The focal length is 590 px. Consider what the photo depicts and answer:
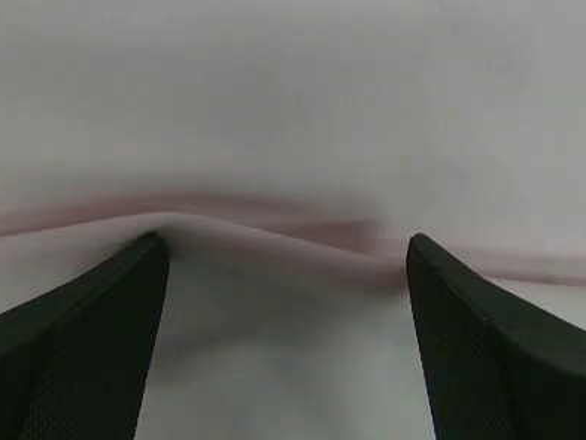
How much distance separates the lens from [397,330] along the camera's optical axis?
0.174 metres

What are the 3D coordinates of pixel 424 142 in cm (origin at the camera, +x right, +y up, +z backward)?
(3.7, 2.2, -16.3)

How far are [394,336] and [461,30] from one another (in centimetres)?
9.0

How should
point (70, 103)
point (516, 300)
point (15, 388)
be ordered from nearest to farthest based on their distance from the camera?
point (15, 388), point (516, 300), point (70, 103)

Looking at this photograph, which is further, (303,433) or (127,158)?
(303,433)

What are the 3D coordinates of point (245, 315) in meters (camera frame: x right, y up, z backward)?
(-0.013, -0.026, -0.164)

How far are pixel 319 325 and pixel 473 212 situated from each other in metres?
0.056

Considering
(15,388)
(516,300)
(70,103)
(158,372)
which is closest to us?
(15,388)

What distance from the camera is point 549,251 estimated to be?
0.178 metres

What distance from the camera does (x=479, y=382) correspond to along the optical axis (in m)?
0.088

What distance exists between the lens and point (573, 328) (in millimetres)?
87

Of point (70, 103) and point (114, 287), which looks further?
point (70, 103)

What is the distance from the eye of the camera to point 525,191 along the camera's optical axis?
17.2cm

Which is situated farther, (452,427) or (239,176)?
(239,176)

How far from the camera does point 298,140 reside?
0.511 ft

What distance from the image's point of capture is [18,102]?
14.1 cm

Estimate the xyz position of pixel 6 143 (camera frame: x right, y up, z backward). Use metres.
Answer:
(-0.070, 0.019, -0.142)

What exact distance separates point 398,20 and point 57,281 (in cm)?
11.3

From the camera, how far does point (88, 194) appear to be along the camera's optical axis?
14.9 cm

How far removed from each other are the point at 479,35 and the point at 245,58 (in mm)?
66

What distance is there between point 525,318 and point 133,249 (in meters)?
0.084

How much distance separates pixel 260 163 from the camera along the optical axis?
0.155 meters
